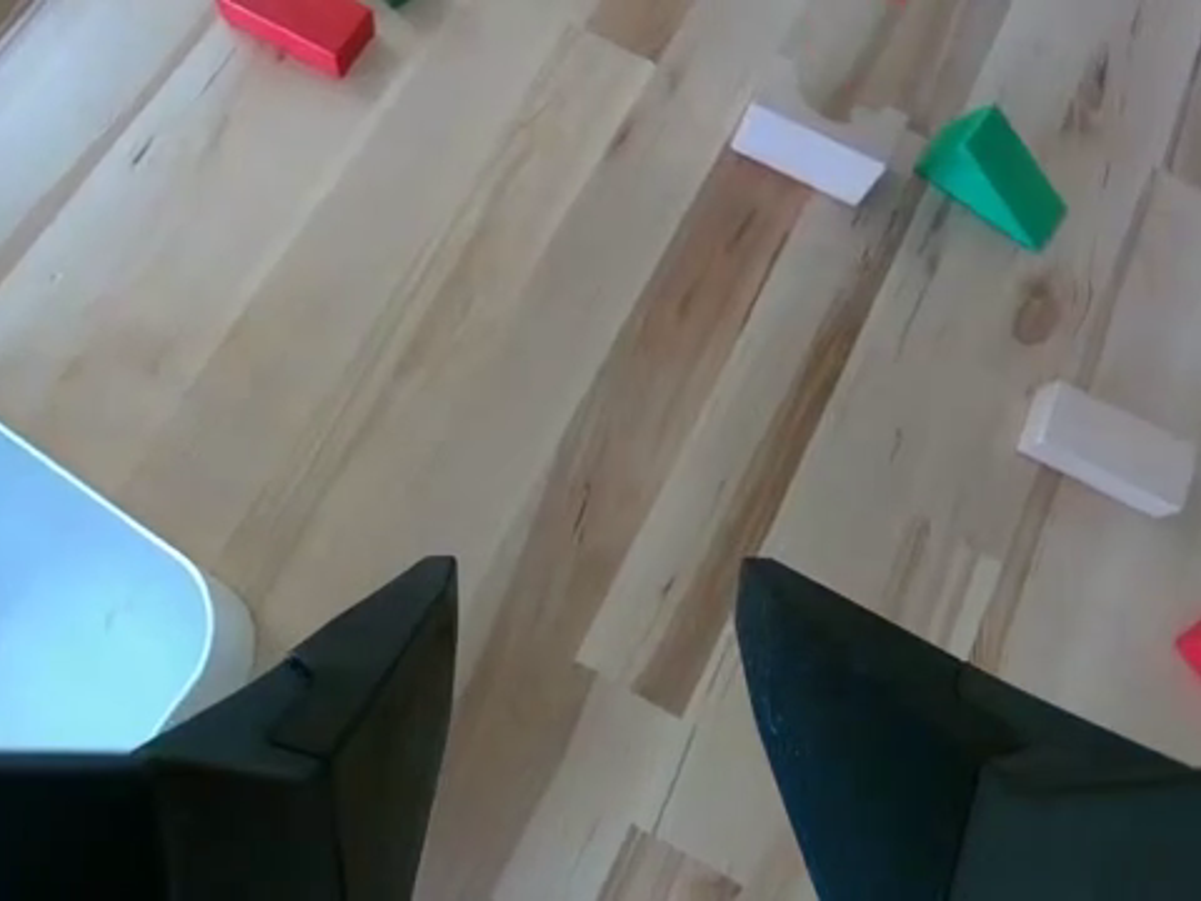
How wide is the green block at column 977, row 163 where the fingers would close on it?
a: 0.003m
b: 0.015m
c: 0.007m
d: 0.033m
d: 0.033m
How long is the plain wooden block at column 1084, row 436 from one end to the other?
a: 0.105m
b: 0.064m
b: 0.064m
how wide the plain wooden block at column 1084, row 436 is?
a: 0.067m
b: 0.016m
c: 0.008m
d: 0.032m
d: 0.032m
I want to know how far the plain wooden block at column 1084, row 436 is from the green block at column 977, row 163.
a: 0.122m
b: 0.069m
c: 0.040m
a: 0.122m
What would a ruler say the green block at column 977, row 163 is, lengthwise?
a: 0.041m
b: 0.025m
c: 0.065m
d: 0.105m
c: 0.065m
